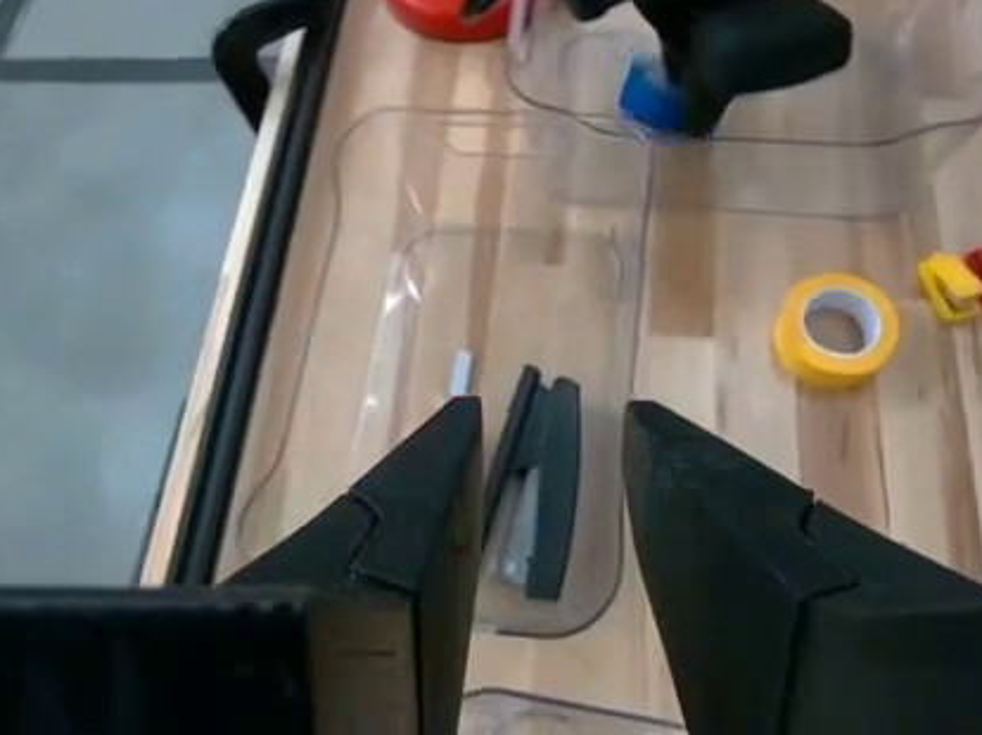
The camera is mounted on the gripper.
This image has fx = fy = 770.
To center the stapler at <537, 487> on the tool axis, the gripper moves 1.5cm to the right and 16.5cm down.
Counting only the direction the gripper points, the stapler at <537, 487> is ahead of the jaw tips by 25.0cm.
